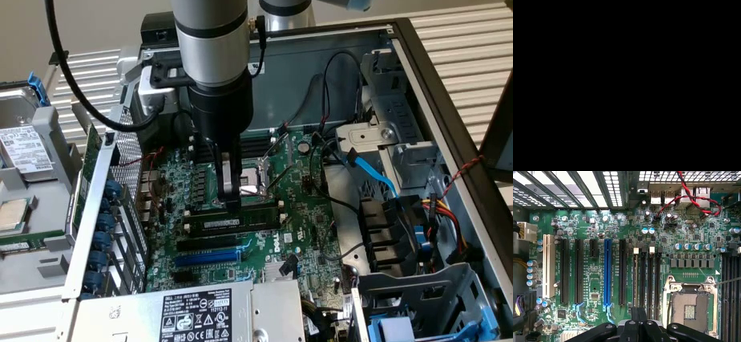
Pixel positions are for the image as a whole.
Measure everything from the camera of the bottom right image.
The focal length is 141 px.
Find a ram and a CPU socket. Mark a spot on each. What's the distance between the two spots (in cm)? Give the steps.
Ram: at (636, 278), depth ≈ 19.7 cm
CPU socket: at (691, 308), depth ≈ 19.7 cm
Difference in the image plane ≈ 8.9 cm
Depth difference = 19.7 − 19.7 = 0.0 cm
Straight-line distance = √(difference in the image plane² + depth difference²) = √(8.9² + 0.0²) = 8.9 cm
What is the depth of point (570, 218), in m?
0.20
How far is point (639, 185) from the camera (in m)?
0.17
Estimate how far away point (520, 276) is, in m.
0.19
